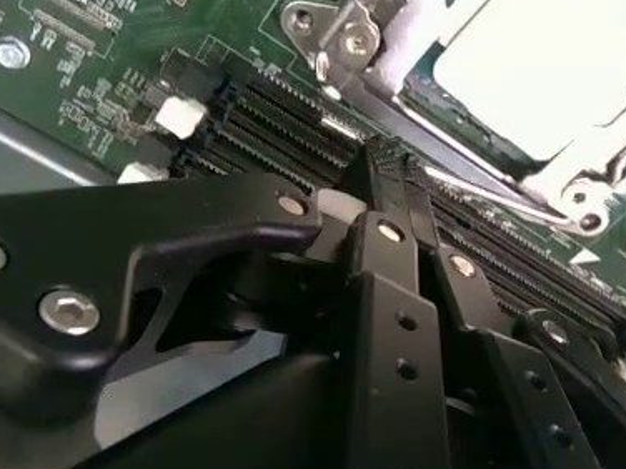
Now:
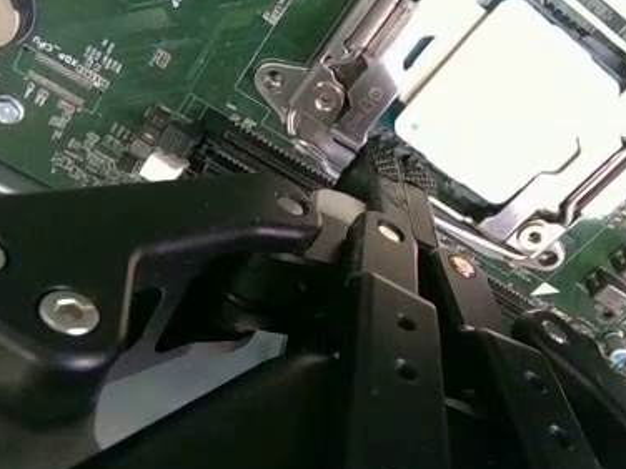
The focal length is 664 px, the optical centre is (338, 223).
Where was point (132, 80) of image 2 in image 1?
[147, 20]
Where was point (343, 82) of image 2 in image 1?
[378, 21]
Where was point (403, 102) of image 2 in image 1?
[444, 44]
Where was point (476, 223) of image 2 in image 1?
[517, 182]
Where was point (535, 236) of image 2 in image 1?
[579, 197]
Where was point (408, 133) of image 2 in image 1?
[448, 80]
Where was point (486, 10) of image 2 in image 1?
out of view
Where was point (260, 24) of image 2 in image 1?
out of view
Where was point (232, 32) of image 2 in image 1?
out of view
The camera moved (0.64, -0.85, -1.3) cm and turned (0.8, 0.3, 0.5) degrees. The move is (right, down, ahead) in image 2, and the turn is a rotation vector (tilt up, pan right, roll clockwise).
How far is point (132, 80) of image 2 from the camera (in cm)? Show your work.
In image 1: (147, 20)
Lens distortion: small
Corrected for the turn = (147, 20) rotated by (-0.8, -0.3, -0.5) degrees = (142, 31)
Shift in y = 31 - 80 = -49 px
Pixels from centre = 31 - 223 = -192 px
Depth = (focal length * move down - pixels from centre * move ahead) / shift = (664 * (-0.85) - (-192) * (-1.3)) / (-49) = (-564.4 - 249.6) / (-49) = -814 / (-49) = 16.6 cm
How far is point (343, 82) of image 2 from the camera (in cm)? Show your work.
In image 1: (378, 21)
Lens distortion: small
Corrected for the turn = (378, 21) rotated by (-0.8, -0.3, -0.5) degrees = (373, 31)
Shift in y = 31 - 82 = -51 px
Pixels from centre = 31 - 223 = -192 px
Depth = (focal length * move down - pixels from centre * move ahead) / shift = (664 * (-0.85) - (-192) * (-1.3)) / (-51) = (-564.4 - 249.6) / (-51) = -814 / (-51) = 16.0 cm
